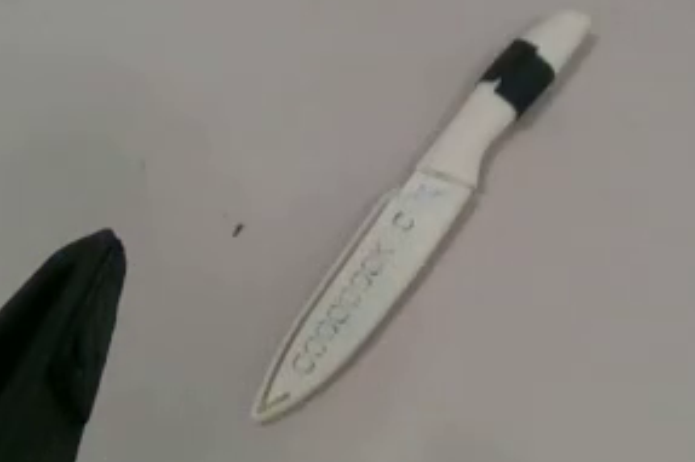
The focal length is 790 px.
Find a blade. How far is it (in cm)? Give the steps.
Position in the image: (374, 272)
Endpoints: (270, 419), (443, 177)
Size in pixels = √((443 - 270)² + (419 - 177)²) = 297 px
Real size ≈ 10.5 cm
Depth = focal length × real size / size in pixels = 790 × 10.5 / 297 = 27.9 cm
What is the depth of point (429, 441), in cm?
25.5
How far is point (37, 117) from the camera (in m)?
0.311
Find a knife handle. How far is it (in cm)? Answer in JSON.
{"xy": [519, 73], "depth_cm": 29.2}
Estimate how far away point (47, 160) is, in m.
0.303
